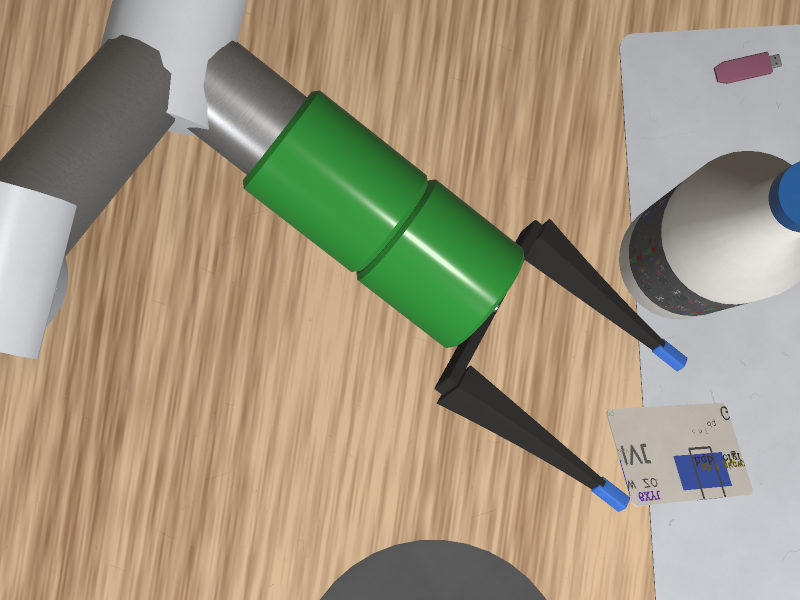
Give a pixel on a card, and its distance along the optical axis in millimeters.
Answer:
(678, 453), 784 millimeters

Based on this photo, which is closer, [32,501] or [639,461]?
[639,461]

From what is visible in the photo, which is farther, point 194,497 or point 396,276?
point 194,497

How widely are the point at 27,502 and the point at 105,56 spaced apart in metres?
0.34

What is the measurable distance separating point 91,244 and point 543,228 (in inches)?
11.97

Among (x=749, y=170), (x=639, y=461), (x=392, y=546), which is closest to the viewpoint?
(x=749, y=170)

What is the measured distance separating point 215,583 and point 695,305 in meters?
0.35

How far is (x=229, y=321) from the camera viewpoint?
3.016 feet

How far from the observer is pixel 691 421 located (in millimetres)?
799

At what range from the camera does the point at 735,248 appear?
69.6 centimetres

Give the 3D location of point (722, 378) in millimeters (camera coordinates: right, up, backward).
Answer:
(204, -50, -914)

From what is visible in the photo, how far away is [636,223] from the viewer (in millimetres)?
878

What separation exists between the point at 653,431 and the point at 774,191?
19.7cm

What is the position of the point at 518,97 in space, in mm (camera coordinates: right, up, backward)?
(76, 130, -929)

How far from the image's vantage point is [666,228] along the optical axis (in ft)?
2.48

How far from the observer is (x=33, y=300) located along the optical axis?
634 millimetres

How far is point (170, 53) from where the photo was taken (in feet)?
2.30

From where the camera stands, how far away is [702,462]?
2.591ft
